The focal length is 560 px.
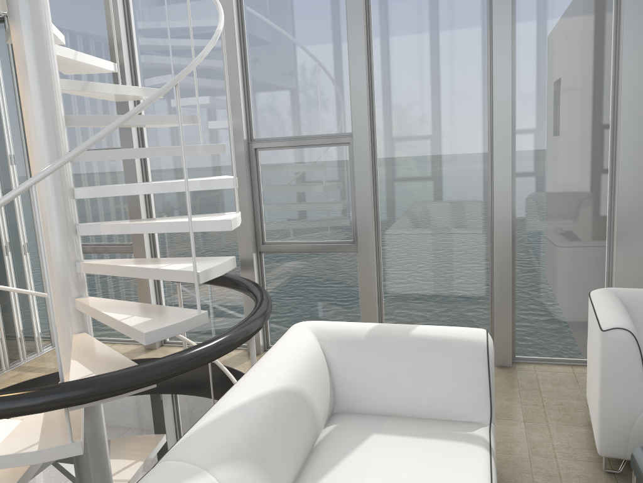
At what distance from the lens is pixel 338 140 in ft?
12.8

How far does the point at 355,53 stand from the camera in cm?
369

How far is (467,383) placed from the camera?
2.36 meters

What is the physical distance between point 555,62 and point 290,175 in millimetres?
1903

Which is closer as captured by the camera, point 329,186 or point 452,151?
point 452,151

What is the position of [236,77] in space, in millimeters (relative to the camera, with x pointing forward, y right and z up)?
(3937, -601, 1161)

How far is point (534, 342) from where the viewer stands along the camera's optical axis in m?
3.82

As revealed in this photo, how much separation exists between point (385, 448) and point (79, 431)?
1.32m

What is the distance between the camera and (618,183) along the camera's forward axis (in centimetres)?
340

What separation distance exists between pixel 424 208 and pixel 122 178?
2.40 metres

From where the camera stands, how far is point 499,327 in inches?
148

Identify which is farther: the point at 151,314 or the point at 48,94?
the point at 48,94

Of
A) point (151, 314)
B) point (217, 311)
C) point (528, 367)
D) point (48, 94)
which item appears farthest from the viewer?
point (217, 311)

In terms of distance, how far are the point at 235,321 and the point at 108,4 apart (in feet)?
8.38

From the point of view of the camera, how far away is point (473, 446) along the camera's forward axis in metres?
2.14

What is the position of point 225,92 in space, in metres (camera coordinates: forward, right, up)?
(4.10, -0.71, 1.10)

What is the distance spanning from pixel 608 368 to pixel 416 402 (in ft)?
2.84

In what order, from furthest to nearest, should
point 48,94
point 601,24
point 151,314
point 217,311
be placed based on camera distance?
point 217,311 > point 601,24 > point 48,94 > point 151,314

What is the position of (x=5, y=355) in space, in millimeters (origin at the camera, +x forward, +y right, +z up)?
(4258, -2418, -867)

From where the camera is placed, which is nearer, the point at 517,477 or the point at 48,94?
the point at 517,477

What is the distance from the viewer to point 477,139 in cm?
369

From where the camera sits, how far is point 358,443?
220 centimetres

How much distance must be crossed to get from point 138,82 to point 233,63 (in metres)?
0.86
